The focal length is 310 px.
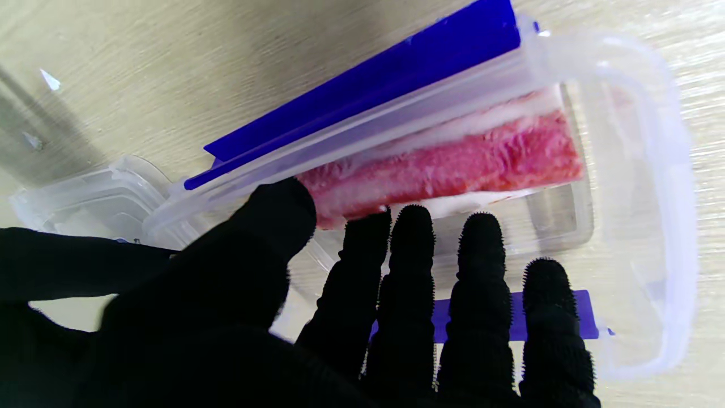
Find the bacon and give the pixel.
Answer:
(452, 164)

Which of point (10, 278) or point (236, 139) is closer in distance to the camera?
point (10, 278)

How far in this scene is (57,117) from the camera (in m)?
0.201

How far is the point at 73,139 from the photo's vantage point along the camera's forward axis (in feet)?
0.688

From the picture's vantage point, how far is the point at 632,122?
0.126 meters

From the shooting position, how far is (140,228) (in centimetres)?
25.4

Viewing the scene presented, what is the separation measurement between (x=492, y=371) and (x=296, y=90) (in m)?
0.141

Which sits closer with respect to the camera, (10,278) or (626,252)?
(10,278)

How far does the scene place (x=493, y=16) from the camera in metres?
0.112

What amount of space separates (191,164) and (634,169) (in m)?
0.240

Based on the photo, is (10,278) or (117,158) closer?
(10,278)

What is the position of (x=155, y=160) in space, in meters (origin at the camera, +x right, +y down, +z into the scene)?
(-0.142, -0.030, 0.203)

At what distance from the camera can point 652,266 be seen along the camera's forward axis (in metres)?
0.170

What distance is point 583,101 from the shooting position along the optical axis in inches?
4.94

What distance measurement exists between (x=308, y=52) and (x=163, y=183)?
0.148 metres

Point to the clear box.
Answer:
(640,187)

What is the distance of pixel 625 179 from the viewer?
14.3 centimetres

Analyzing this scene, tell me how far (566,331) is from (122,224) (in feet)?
1.040

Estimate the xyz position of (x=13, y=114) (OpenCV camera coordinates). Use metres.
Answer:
(-0.249, -0.064, 0.211)
